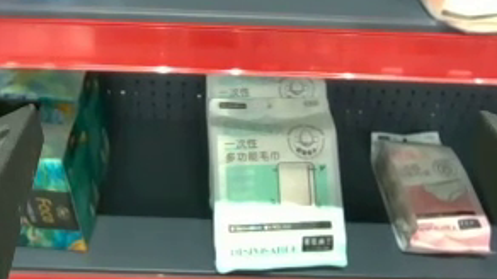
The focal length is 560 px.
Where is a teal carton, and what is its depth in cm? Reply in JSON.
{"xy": [68, 162], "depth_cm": 61.7}
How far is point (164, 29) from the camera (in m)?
0.425
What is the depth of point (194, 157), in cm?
82.7
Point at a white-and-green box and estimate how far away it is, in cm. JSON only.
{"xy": [273, 170], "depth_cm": 72.1}
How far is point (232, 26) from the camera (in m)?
0.429
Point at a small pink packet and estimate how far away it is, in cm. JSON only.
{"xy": [433, 193], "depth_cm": 77.2}
